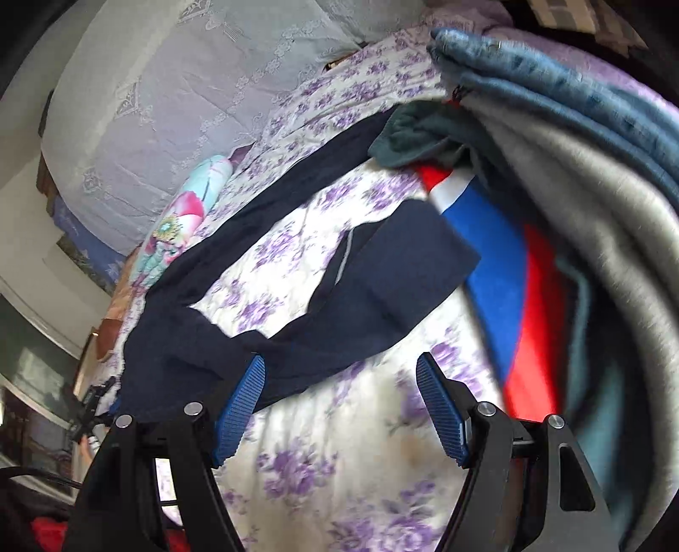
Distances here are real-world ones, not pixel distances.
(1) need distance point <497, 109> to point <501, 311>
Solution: about 15.3 centimetres
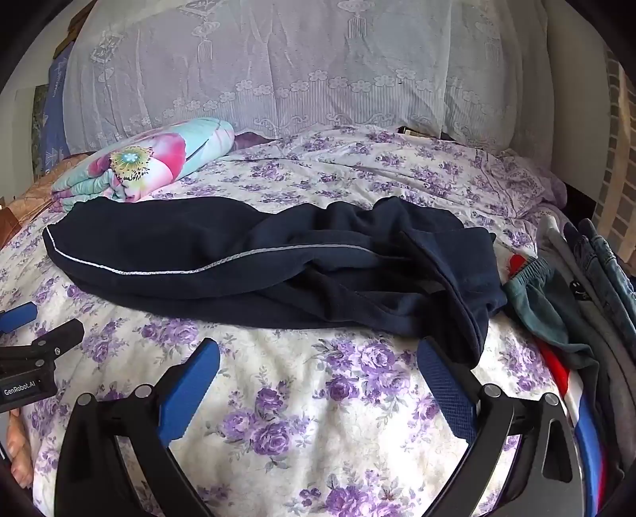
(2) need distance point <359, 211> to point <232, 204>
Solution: about 15.1 centimetres
